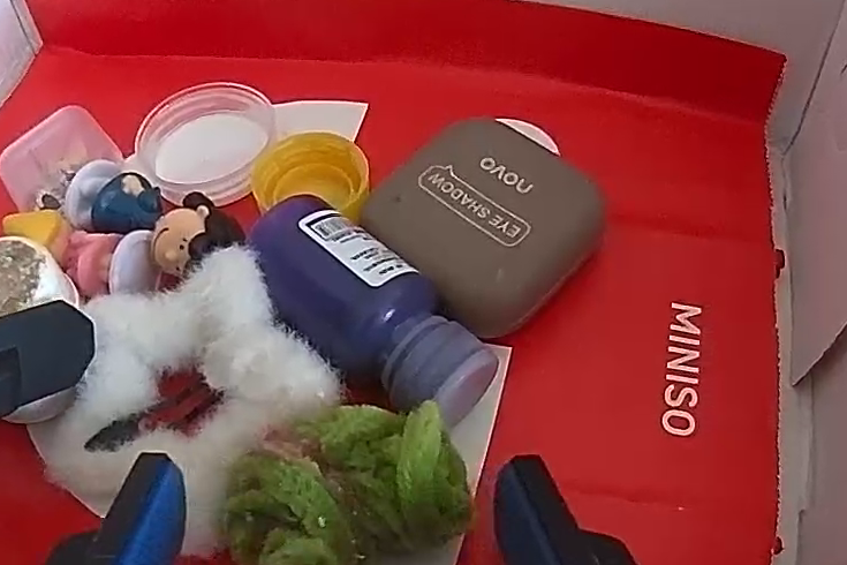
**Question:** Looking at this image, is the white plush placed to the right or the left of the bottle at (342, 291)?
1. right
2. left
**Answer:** 2

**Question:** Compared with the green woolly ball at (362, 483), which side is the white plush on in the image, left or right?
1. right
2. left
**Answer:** 2

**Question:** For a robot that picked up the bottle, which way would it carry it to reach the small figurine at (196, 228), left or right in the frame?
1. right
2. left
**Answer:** 2

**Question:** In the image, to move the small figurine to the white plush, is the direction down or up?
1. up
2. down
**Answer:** 2

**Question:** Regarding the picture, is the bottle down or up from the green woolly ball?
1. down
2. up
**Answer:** 2

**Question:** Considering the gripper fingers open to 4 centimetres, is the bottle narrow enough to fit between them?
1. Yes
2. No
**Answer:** 1

